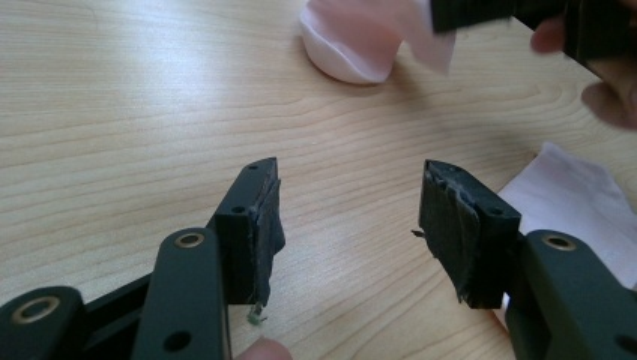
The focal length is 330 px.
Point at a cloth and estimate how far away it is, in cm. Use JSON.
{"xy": [355, 30], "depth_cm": 21.7}
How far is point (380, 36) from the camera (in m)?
0.220
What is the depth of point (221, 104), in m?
0.165
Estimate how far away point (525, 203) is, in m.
0.190
